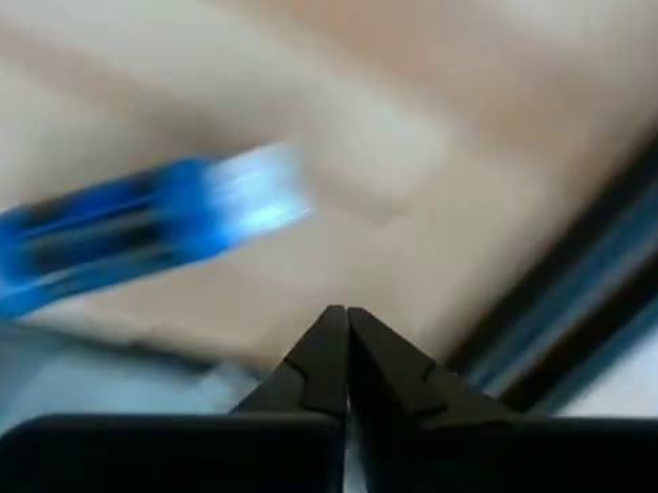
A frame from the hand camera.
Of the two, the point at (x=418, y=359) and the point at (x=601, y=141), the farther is the point at (x=601, y=141).
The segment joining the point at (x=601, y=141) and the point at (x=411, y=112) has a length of 81 millimeters.
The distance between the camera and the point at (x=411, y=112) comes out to 158 millimeters.
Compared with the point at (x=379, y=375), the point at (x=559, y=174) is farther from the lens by 112 millimeters.
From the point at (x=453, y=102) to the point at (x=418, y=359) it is 112 millimeters.
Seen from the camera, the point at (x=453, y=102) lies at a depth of 159 millimeters.
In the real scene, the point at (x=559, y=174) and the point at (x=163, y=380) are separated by 199 millimeters, point to point.
